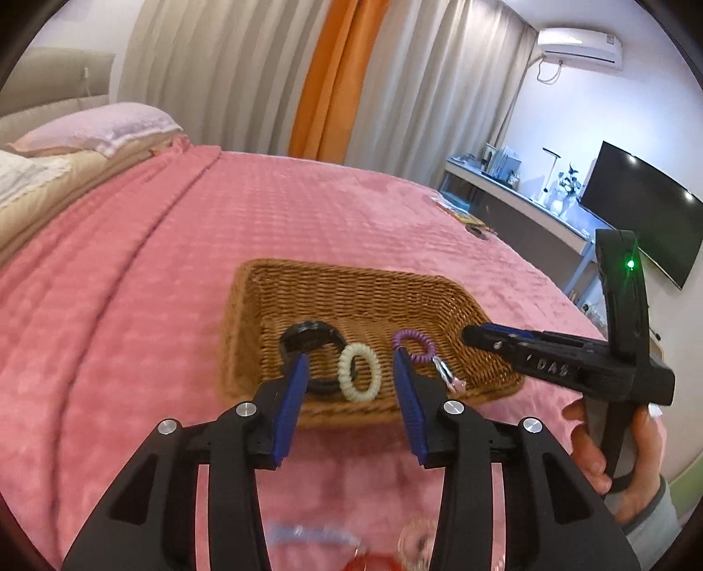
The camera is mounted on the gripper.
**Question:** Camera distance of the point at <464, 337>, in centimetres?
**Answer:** Estimated at 21.0 centimetres.

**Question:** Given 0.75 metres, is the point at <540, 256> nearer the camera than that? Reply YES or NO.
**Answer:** NO.

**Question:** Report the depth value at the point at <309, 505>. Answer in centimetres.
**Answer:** Roughly 15.1 centimetres from the viewpoint.

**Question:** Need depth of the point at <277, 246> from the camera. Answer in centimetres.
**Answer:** It's roughly 44.3 centimetres from the lens.

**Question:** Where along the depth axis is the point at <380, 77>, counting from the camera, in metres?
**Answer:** The camera is 1.515 metres from the point at <380, 77>.

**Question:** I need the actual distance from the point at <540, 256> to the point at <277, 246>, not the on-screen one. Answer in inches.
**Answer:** About 68.2 inches apart.

